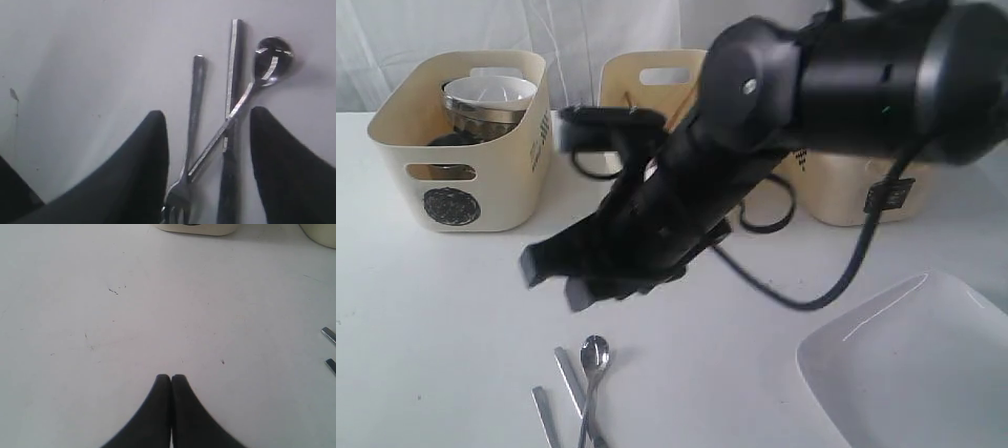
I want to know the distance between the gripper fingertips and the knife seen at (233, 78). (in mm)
approx 162 mm
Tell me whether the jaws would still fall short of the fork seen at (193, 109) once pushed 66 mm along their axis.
Yes.
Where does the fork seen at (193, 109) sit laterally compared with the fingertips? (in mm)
5 mm to the left or so.
